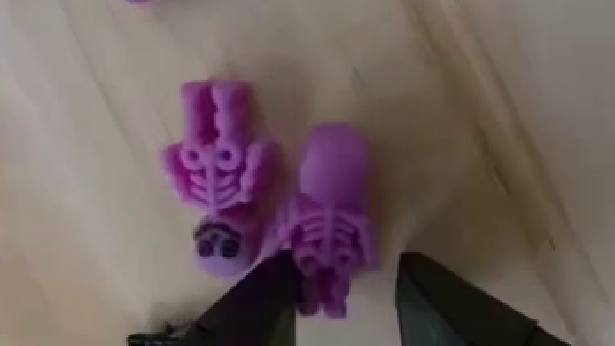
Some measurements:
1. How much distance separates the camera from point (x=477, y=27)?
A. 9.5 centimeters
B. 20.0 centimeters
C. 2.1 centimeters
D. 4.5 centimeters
A
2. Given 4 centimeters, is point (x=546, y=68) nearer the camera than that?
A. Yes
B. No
B
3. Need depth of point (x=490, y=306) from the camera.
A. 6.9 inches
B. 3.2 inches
B
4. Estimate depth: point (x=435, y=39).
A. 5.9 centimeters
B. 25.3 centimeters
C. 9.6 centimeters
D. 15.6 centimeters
C
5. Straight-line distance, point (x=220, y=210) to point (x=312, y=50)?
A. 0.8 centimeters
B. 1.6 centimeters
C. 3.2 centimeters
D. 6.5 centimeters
C
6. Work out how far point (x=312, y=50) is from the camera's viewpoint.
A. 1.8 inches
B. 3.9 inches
B
